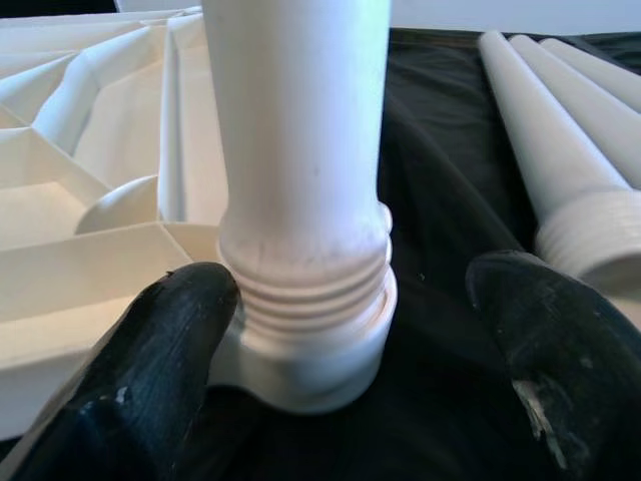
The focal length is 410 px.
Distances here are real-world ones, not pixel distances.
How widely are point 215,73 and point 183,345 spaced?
0.048 meters

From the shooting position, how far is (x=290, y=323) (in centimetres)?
9.2

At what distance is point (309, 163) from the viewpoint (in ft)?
0.243

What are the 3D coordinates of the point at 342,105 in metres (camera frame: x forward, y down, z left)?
(0.069, -0.022, -0.004)

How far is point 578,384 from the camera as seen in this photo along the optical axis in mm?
62

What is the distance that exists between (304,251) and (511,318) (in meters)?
0.044

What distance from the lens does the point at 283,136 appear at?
0.071m

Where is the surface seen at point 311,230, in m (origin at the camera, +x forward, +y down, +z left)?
(0.083, -0.001, 0.001)

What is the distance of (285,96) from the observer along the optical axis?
0.067 m

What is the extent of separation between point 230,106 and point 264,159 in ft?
0.036

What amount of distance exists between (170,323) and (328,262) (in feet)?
0.111

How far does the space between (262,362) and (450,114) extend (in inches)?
10.82

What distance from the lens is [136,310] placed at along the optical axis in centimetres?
7.0

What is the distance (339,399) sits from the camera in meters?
0.108

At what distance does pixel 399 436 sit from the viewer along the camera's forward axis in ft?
0.337

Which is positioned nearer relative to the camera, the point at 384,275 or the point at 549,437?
the point at 549,437

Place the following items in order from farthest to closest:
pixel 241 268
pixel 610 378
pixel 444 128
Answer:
pixel 444 128, pixel 241 268, pixel 610 378

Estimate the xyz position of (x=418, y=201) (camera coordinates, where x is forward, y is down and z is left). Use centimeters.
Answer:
(19.4, -1.6, -4.8)

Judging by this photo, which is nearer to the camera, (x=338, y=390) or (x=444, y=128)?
(x=338, y=390)

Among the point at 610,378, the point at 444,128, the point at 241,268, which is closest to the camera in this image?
the point at 610,378

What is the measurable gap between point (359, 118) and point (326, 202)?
0.017 m

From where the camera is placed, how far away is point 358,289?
0.092m

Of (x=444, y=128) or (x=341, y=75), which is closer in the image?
(x=341, y=75)
